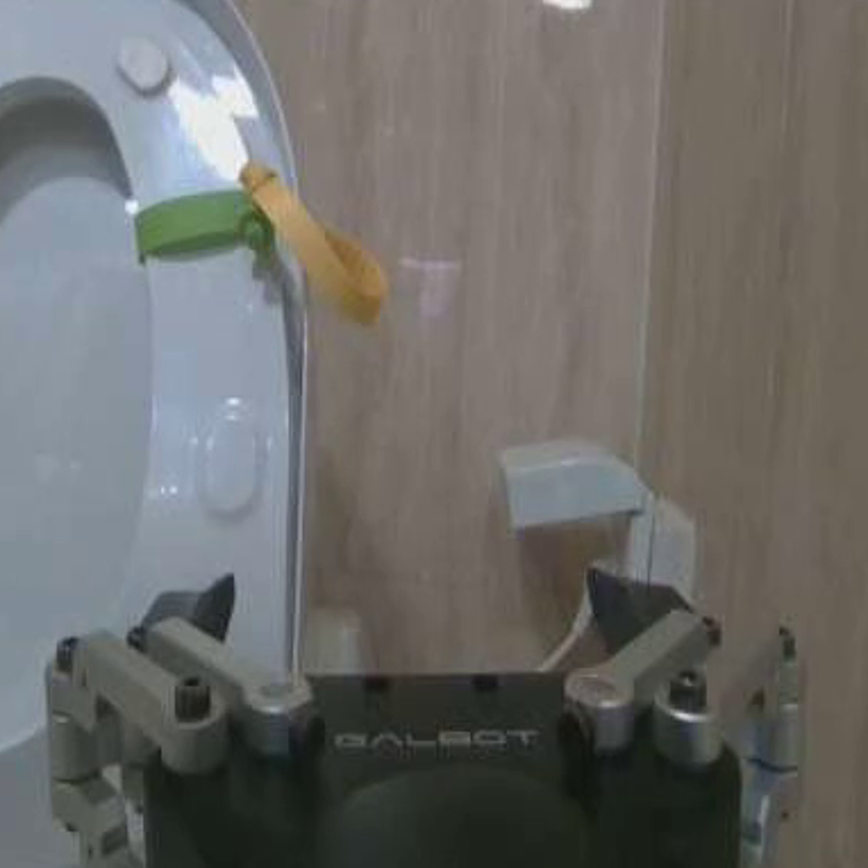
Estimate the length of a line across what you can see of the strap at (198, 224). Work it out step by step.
True size ~ 8.1 cm
Edge pixels: (134, 221), (273, 229)
Size in pixels = sqrt((273 - 134)**2 + (229 - 221)**2) = 139 px
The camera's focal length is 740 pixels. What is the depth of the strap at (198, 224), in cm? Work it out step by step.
Depth = focal length * true size / size in pixels = 740 * 8.1 / 139 = 43.1 cm
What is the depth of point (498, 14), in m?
0.715
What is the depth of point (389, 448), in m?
0.696
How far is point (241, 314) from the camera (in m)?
0.387
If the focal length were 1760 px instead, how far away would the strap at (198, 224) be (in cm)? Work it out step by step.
Depth = focal length * true size / size in pixels = 1760 * 8.1 / 139 = 102.6 cm
